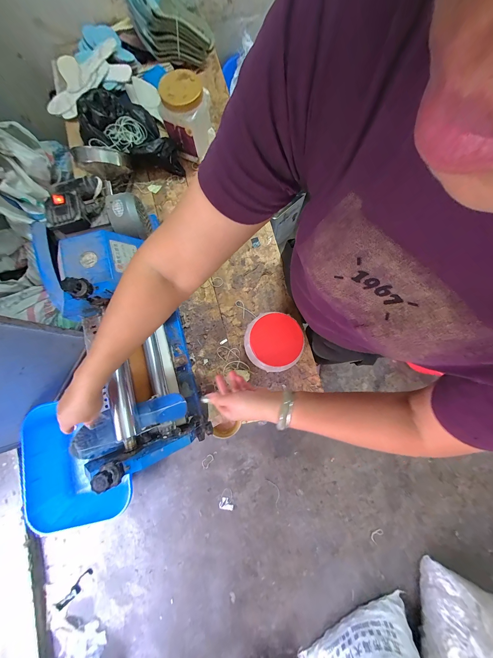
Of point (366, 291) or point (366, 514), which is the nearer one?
point (366, 291)

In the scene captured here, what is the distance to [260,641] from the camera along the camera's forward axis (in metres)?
1.114

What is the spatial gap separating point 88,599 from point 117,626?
0.200m

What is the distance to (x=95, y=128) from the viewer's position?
2.321ft

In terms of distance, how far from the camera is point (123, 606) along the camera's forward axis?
1147 millimetres

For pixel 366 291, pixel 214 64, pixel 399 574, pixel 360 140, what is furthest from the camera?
pixel 399 574

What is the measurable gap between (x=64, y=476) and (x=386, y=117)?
1.811m

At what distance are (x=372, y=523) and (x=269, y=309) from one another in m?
1.352

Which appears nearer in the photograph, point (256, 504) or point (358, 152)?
point (358, 152)

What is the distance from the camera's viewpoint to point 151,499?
1.237 m

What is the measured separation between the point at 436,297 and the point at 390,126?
0.436ft

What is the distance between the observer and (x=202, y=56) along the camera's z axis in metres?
0.847

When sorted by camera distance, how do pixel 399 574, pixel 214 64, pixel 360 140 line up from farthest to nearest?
pixel 399 574 > pixel 214 64 > pixel 360 140

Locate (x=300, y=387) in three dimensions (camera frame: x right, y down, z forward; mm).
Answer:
(156, 169, 645)

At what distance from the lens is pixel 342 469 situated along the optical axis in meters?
1.247

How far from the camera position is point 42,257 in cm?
50.6

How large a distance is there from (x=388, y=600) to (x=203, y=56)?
255.8cm

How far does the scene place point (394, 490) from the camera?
1.236 metres

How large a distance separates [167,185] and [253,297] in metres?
0.491

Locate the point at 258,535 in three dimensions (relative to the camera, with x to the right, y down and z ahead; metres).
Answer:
(0.066, 1.097, 1.188)

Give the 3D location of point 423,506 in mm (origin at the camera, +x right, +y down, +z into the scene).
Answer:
(963, 968, 1216)

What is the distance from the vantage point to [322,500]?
1216 millimetres

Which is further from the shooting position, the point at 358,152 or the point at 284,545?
the point at 284,545
